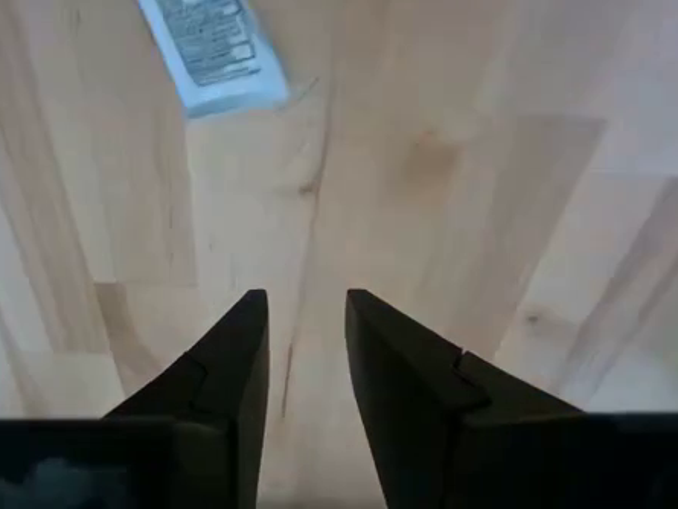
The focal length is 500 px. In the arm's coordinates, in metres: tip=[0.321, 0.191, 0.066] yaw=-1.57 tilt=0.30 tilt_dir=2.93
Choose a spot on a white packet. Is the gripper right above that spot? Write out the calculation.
White packet: at (217, 51)
Where the gripper would land: (316, 157)
Gap right in the picture: about -0.030 m
Gap up in the picture: about 0.037 m
Picture right, in the arm's axes = (cos(yaw), sin(yaw)) = (cos(-1.57), sin(-1.57)) = (0.001, -1.000)
Picture up, in the arm's axes = (-sin(yaw), cos(yaw)) = (1.000, 0.001)
Move = gap right * picture right + gap up * picture up = -0.030 * (0.001, -1.000) + 0.037 * (1.000, 0.001) = (0.037, 0.030) m
Target = tip + move = (0.321, 0.191) + (0.037, 0.030) = (0.358, 0.221) m
Length of the move = sqrt(0.037^2 + 0.030^2) = 0.048 m
Lined up (within 0.02 m)? 0.048 >= 0.02, so no
